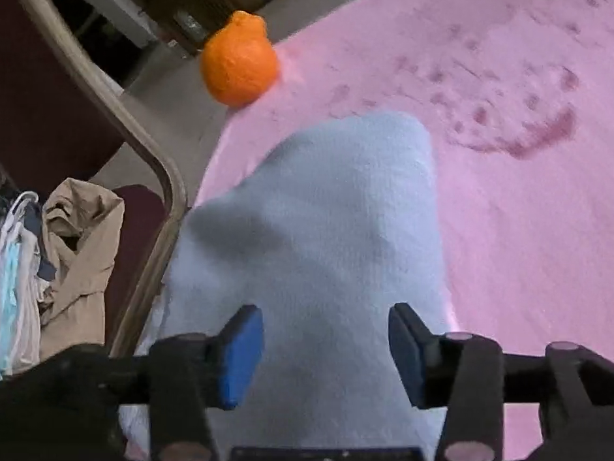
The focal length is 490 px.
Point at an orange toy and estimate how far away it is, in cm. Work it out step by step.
Location: (237, 63)
Endpoints: (211, 94), (266, 35)
Apparent size = √((266 - 211)² + (94 - 35)²) = 81 px
True size ≈ 10.0 cm
Depth = focal length × true size / apparent size = 490 × 10.0 / 81 = 60.5 cm
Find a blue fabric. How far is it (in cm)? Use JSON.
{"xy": [327, 237], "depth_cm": 25.2}
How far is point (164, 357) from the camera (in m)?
0.085
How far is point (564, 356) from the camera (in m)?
0.084
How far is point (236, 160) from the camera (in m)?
0.535
